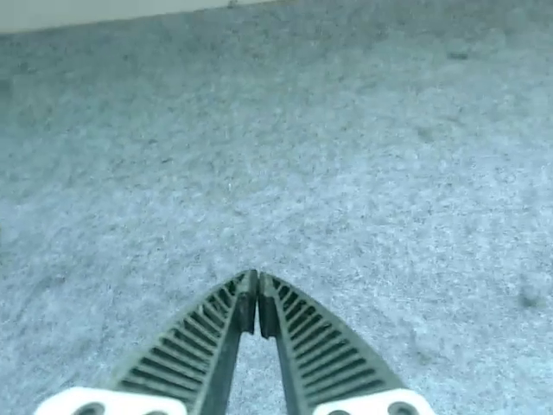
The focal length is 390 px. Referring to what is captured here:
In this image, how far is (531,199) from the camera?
307 mm

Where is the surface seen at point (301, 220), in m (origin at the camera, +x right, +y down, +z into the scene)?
(0.012, 0.010, 0.305)

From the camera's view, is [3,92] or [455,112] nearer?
[455,112]

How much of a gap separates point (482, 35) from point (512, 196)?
0.196 metres

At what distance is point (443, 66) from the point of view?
15.12 inches

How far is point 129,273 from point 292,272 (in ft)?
0.397

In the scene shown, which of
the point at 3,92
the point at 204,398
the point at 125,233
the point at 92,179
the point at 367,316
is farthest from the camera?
the point at 3,92

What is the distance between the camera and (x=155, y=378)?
82 mm

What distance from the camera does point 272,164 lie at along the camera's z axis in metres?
0.333

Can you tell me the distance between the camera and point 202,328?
102mm

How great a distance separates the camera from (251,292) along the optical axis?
4.76 inches

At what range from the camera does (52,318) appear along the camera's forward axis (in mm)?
274

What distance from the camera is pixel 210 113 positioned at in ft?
1.199

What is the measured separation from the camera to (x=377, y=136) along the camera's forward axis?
344 mm

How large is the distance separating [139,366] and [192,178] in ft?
0.844

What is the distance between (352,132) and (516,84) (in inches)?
6.58

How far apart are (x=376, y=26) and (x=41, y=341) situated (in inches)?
16.37

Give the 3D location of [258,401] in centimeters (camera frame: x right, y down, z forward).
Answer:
(-1.7, 12.1, 24.4)

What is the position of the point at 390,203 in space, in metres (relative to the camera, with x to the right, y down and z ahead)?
(0.083, -0.004, 0.310)

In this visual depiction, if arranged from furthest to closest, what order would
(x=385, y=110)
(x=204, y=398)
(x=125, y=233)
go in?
(x=385, y=110)
(x=125, y=233)
(x=204, y=398)

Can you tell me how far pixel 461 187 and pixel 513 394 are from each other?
152mm

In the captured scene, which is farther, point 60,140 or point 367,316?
point 60,140

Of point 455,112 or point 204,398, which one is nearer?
point 204,398
